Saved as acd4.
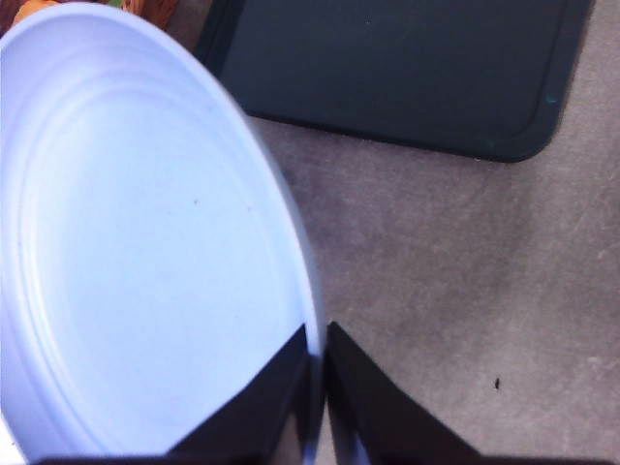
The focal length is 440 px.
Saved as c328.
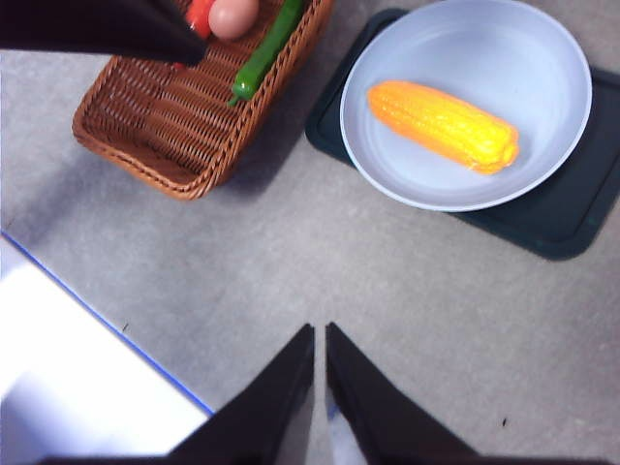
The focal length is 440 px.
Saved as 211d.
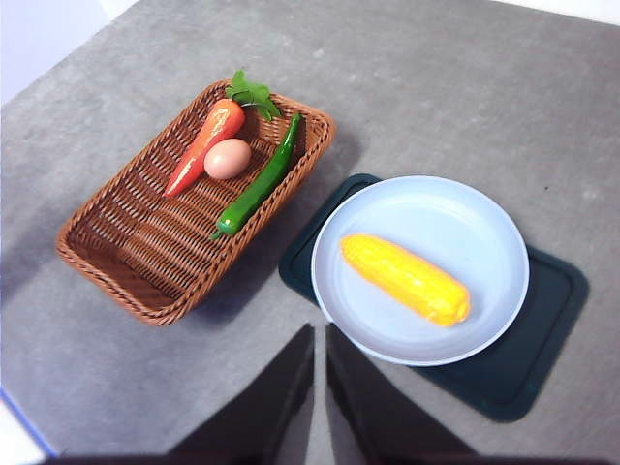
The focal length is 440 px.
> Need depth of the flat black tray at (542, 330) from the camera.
About 388 mm.
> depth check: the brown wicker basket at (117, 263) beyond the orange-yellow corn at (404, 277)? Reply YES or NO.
YES.
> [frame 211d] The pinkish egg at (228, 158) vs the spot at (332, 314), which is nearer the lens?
The spot at (332, 314).
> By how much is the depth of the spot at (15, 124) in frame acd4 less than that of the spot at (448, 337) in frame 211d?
217 mm.
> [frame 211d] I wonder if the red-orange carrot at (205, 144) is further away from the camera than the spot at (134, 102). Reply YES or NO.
NO.
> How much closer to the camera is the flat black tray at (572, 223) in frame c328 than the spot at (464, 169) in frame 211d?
160 mm.
